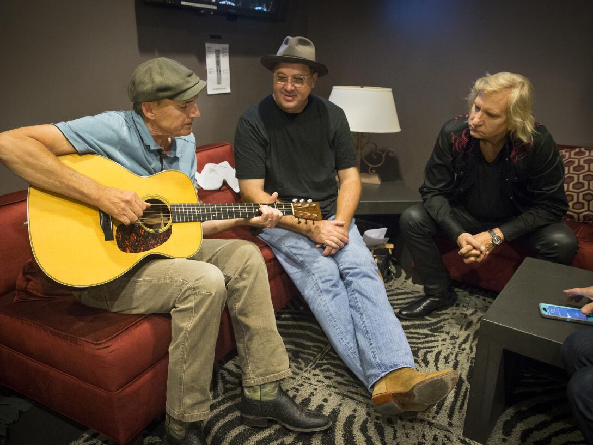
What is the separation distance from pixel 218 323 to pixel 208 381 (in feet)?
0.61

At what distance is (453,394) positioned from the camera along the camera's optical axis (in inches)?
69.7

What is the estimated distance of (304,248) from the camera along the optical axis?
1.94m

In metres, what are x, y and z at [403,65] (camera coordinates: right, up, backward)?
(0.78, 1.15, -3.22)

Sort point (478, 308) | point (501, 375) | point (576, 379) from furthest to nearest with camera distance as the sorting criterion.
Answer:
point (478, 308), point (501, 375), point (576, 379)

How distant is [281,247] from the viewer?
6.48 ft

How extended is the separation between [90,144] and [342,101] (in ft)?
5.68

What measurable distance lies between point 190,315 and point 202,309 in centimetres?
4

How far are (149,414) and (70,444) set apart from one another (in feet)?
1.01

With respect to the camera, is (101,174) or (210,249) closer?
(101,174)

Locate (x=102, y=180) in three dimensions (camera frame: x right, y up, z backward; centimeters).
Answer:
(-64, 14, -144)

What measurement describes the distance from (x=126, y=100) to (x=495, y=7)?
232cm

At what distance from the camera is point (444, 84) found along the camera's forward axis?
3104mm

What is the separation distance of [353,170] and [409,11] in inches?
62.7

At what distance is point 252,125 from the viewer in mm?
2059

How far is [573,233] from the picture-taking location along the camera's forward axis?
2150 mm

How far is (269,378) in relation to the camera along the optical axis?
155cm

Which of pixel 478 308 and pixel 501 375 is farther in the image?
pixel 478 308

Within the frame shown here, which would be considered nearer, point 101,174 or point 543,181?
point 101,174

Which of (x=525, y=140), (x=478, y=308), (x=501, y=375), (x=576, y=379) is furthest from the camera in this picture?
(x=478, y=308)

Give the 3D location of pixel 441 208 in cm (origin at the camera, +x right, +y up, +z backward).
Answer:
(76, 7, -230)

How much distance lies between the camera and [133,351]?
1.37m

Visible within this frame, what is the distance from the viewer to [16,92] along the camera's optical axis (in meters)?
1.77
